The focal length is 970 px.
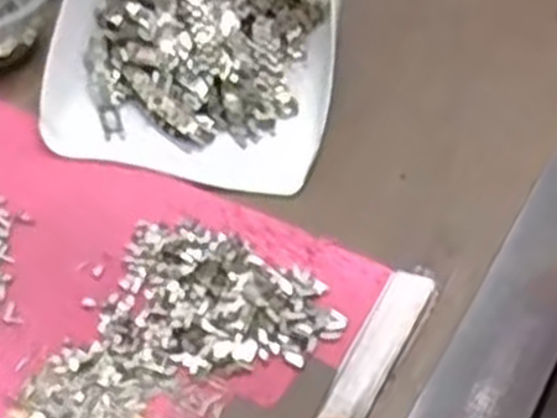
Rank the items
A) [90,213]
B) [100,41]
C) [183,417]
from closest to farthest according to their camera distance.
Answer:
[183,417]
[90,213]
[100,41]

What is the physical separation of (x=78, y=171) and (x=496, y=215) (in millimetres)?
225

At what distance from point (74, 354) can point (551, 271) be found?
0.24 meters

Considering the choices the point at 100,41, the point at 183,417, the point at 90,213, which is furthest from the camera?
the point at 100,41

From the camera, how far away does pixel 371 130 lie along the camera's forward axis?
0.56 meters

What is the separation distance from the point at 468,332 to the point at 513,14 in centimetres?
24.8

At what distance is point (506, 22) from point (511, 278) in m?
0.20

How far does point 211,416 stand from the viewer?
0.42m

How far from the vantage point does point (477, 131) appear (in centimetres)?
56.4

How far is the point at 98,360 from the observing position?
0.44m

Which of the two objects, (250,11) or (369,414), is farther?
(250,11)

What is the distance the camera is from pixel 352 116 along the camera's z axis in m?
0.56

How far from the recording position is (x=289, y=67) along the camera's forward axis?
571 mm

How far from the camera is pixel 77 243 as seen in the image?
0.48 meters

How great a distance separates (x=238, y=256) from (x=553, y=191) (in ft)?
0.56

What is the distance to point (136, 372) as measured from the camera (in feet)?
1.43

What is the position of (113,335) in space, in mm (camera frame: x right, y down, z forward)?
(-76, 58, 446)

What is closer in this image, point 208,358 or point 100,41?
point 208,358

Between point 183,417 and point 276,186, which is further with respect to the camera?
point 276,186

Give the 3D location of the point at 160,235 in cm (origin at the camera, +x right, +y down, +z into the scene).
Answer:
(-5.8, 1.4, 48.4)

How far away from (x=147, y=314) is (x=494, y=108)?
9.84 inches

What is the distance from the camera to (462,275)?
48.5 cm

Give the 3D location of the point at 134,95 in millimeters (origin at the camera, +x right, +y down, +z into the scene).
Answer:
(-79, -62, 542)
